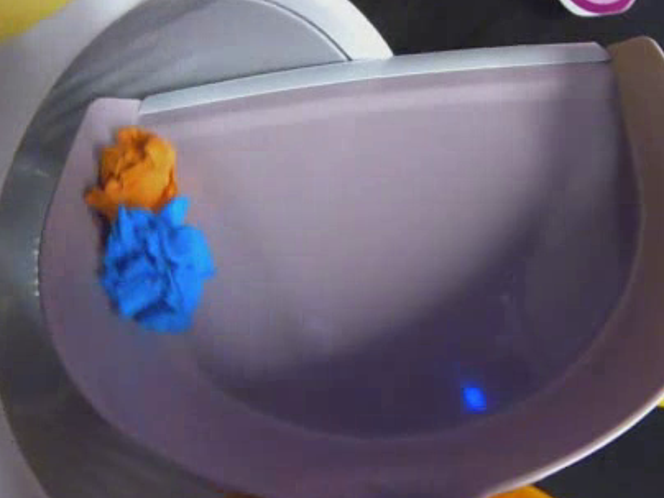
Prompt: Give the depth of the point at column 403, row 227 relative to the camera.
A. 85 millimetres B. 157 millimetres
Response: B

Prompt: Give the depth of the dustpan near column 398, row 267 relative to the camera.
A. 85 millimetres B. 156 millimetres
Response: B

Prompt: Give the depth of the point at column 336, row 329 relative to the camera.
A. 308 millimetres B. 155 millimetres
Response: B

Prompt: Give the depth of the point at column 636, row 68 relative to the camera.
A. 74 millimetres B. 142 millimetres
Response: B

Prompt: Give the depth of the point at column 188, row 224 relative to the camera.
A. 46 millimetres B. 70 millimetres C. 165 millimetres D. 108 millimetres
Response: C

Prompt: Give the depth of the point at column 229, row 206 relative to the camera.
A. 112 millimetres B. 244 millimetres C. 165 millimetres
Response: C

